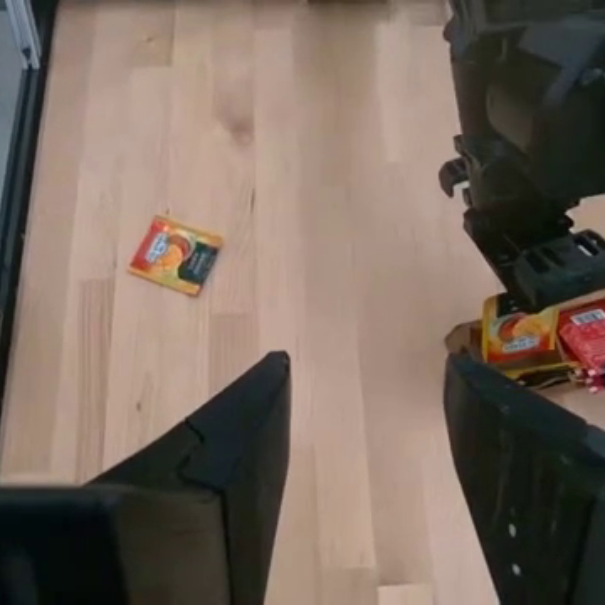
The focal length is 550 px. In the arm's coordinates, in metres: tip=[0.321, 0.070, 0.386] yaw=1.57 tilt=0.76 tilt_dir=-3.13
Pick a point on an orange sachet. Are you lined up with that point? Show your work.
Orange sachet: at (516, 330)
Where the gripper would land if lowered vertically: (331, 496)
Error right in the image ≈ 0.156 m
Error up in the image ≈ 0.130 m
Image right, in the arm's axes = (cos(yaw), sin(yaw)) = (cos(1.57), sin(1.57)) = (0.001, 1.000)
Image up, in the arm's axes = (-sin(yaw), cos(yaw)) = (-1.000, 0.001)
Move = error right * image right + error up * image up = 0.156 * (0.001, 1.000) + 0.130 * (-1.000, 0.001) = (-0.130, 0.156) m
Target = tip + move = (0.321, 0.070) + (-0.130, 0.156) = (0.191, 0.226) m
Length of the move = sqrt((-0.130)^2 + 0.156^2) = 0.203 m
Lined up (within 0.02 m)? 0.203 >= 0.02, so no
